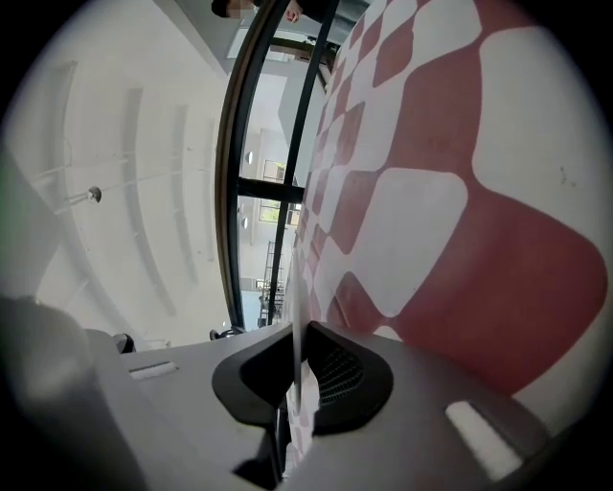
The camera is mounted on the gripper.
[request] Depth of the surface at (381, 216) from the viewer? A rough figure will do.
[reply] 10 cm
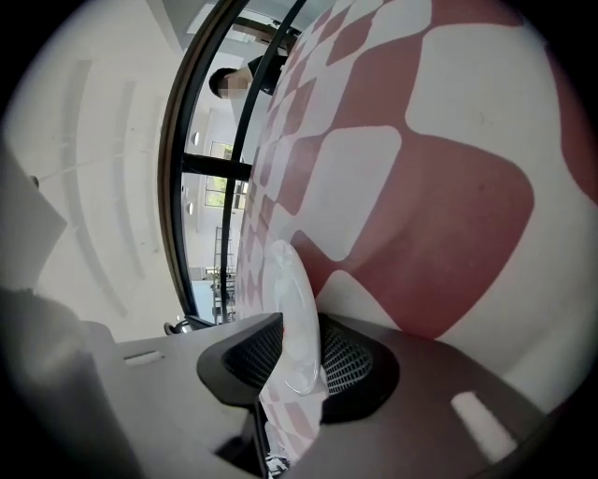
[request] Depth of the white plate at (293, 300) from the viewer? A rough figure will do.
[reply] 13 cm
